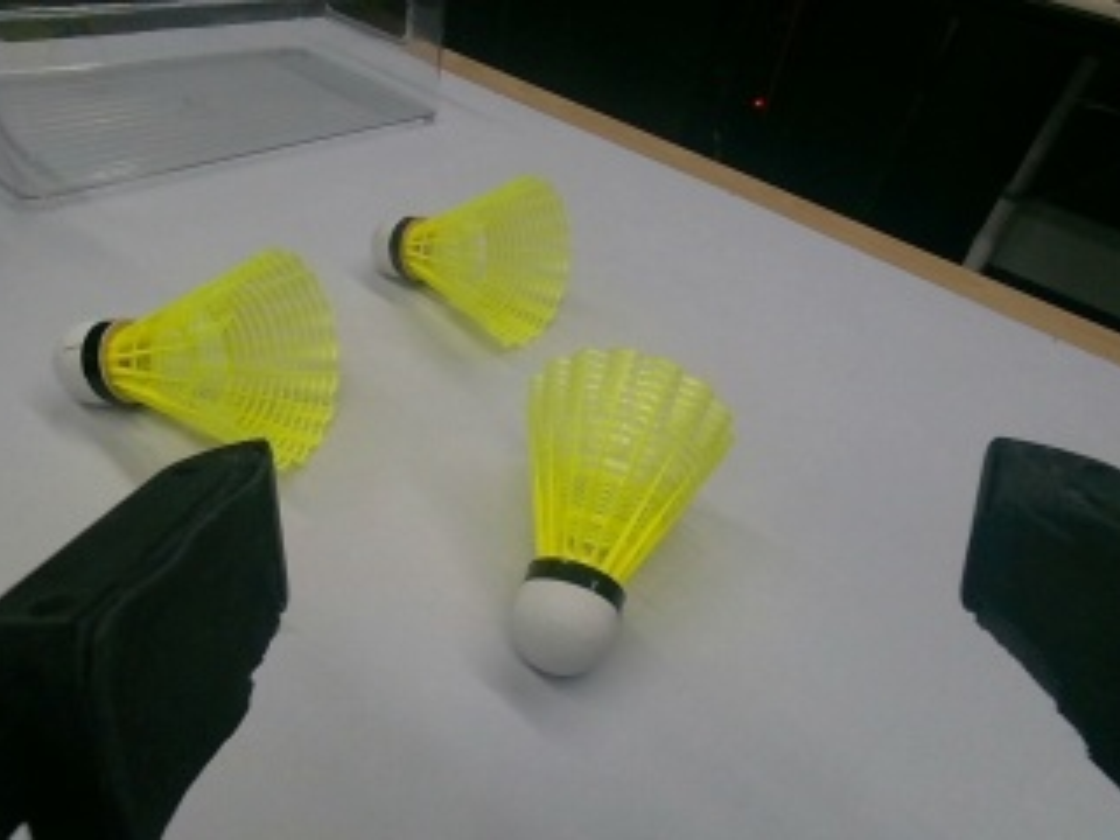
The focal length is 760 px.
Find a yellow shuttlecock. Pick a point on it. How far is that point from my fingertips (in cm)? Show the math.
Where the fingertips would meet: pixel (614, 478), depth: about 11.2 cm
Yellow shuttlecock: pixel (631, 421), depth: about 20.3 cm
Ahead = object depth - fingertip depth = 20.3 - 11.2 = 9.1 cm
Right of the fingertips: about 1.2 cm
Down from the fingertips: about -0.8 cm
Straight-line distance = sqrt(ahead^2 + right^2 + down^2) = sqrt(9.1^2 + 1.2^2 + (-0.8)^2) = 9.2 cm
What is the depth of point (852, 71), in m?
1.722
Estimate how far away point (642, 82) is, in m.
1.684
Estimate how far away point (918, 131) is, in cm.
162.6
